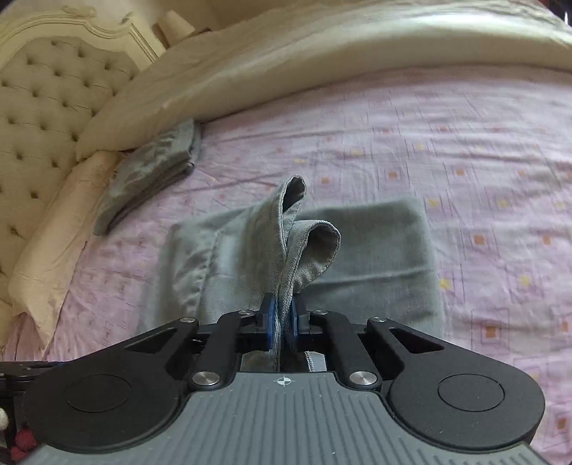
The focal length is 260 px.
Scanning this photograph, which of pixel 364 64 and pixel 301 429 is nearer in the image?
pixel 301 429

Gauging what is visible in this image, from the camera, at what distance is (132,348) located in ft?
0.227

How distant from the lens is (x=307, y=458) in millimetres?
35

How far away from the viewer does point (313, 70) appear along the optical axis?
43.9 cm

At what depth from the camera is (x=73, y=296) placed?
0.461 m

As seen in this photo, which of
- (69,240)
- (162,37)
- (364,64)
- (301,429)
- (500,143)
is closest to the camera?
(301,429)

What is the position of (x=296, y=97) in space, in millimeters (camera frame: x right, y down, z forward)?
(26, -274, 471)

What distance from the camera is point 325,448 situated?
37mm

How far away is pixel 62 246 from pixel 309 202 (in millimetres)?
677

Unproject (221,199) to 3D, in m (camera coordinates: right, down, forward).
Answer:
(-0.093, -0.056, 0.388)

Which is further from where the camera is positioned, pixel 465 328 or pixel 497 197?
pixel 497 197

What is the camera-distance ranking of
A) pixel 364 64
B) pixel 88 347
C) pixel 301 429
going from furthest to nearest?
pixel 364 64 > pixel 88 347 > pixel 301 429

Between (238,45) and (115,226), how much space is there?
687 millimetres

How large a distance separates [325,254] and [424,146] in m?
0.227

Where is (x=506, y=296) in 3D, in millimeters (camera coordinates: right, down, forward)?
(182, 49, 156)

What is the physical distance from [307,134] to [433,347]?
0.370 metres

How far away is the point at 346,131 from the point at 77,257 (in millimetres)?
702

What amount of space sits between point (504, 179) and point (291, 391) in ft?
0.980

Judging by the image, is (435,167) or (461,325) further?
(435,167)

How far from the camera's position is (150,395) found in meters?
0.047

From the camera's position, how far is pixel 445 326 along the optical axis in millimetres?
171

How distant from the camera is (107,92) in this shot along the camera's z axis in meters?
0.921

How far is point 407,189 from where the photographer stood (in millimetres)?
258
